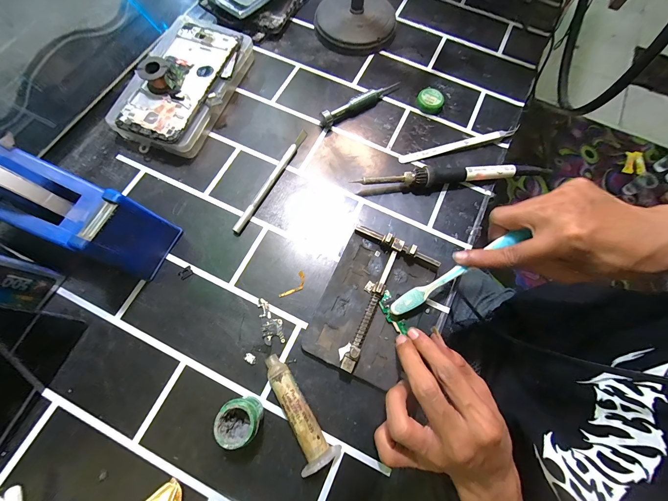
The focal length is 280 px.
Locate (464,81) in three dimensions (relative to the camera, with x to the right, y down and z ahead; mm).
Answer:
(165, -214, 356)

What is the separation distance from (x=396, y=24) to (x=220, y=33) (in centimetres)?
22.6

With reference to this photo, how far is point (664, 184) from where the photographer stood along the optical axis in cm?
118.8

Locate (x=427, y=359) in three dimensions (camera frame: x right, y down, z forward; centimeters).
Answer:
(7.6, 8.7, 22.6)

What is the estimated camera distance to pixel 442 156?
0.320 m

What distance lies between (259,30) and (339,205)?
266 mm

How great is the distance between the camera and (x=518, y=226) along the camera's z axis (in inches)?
9.59

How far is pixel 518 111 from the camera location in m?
0.351

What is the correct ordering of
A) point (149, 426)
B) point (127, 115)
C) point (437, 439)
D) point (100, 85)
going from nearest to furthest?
point (437, 439) < point (149, 426) < point (127, 115) < point (100, 85)

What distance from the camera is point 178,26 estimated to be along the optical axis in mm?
331

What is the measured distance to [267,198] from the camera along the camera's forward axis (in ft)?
0.986

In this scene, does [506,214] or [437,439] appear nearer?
[437,439]

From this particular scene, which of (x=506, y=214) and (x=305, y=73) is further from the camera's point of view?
(x=305, y=73)

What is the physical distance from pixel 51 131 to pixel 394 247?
396 mm

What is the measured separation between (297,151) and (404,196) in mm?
129

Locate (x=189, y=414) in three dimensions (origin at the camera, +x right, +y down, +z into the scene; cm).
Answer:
(-11.8, 13.5, 23.2)

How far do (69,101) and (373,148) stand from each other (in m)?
0.351

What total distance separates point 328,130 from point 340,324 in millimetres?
221

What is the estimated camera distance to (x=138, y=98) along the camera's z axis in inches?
11.83

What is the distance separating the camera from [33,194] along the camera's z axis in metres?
0.217

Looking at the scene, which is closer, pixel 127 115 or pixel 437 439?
pixel 437 439

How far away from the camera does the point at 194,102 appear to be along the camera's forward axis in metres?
0.297

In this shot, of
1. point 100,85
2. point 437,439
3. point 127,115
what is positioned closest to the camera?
point 437,439
